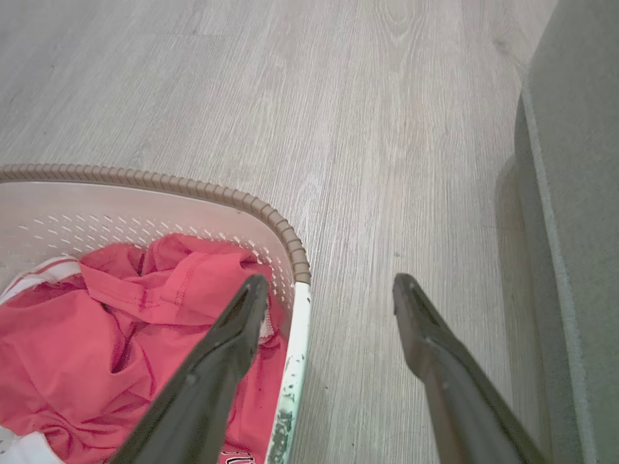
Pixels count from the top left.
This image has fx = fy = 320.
Which of the two, the spot at <335, 233> or the spot at <578, 264>, is further from the camera?
(A) the spot at <578, 264>
(B) the spot at <335, 233>
(B) the spot at <335, 233>
how far past the spot at <22, 353> is the spot at <489, 184>, depth-wise
(A) 0.114 m
(B) 0.059 m
(C) 0.422 m
(D) 0.219 m
(A) 0.114 m
How far back from the lens is the spot at <465, 328>?
(A) 0.516 m
(B) 0.308 m
(B) 0.308 m
How far are the spot at <578, 264> and the spot at <22, 353> from each other?
(A) 0.410 m
(B) 0.266 m
(A) 0.410 m
Which has more distance from the camera: the spot at <347, 182> or the spot at <64, 263>?
(A) the spot at <347, 182>
(B) the spot at <64, 263>
(A) the spot at <347, 182>
Distance from the spot at <489, 184> to the spot at <465, 328>?
(A) 1.755 m
(B) 0.177 m
(C) 0.380 m
(D) 0.817 m
(B) 0.177 m
